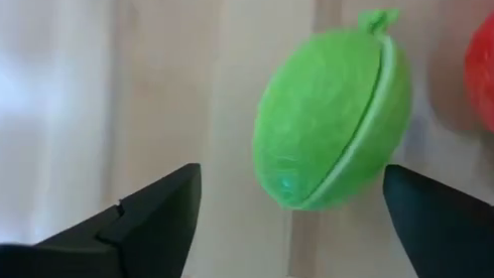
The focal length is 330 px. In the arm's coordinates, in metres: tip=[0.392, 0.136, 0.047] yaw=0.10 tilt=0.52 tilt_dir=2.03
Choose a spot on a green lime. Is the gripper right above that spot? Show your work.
Green lime: at (335, 124)
Going straight down, the gripper lands at: (294, 178)
Gap right in the image ≈ 0.014 m
Gap up in the image ≈ 0.017 m
Image right, in the arm's axes = (cos(yaw), sin(yaw)) = (cos(0.10), sin(0.10)) = (0.995, 0.100)
Image up, in the arm's axes = (-sin(yaw), cos(yaw)) = (-0.100, 0.995)
Move = gap right × image right + gap up × image up = 0.014 × (0.995, 0.100) + 0.017 × (-0.100, 0.995) = (0.012, 0.018) m
Goal = tip + move = (0.392, 0.136) + (0.012, 0.018) = (0.404, 0.154) m
Distance to move = √(0.012² + 0.018²) = 0.022 m
Lined up (within 0.02 m)? 0.022 ≥ 0.02, so no
